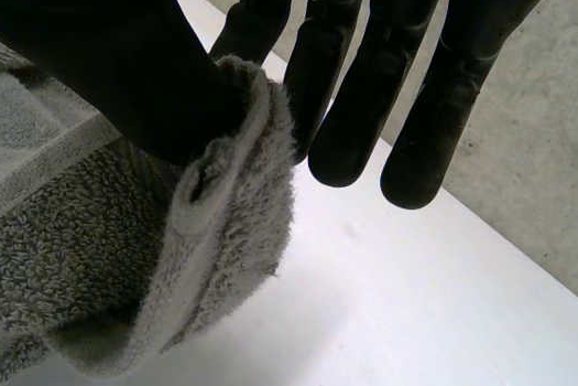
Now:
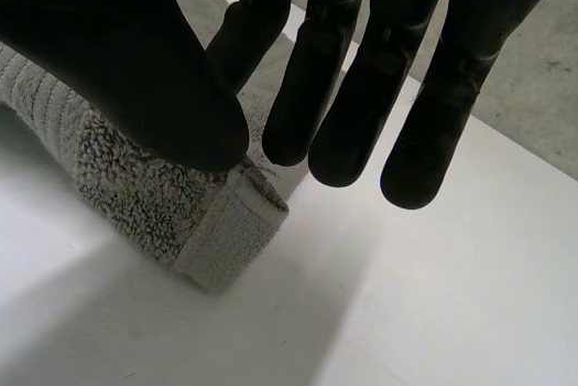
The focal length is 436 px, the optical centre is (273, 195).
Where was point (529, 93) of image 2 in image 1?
out of view
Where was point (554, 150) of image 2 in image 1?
out of view
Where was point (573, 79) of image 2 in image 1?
out of view
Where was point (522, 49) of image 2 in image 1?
[574, 199]
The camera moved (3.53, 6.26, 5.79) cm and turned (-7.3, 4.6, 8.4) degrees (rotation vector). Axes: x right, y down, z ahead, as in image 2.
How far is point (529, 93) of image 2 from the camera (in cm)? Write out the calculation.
Match in image 1: out of view, so can't triangulate
Depth by eye ≈ 58.9 cm
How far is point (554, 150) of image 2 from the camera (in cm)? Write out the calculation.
Match in image 1: out of view, so can't triangulate
Depth by eye ≈ 60.3 cm
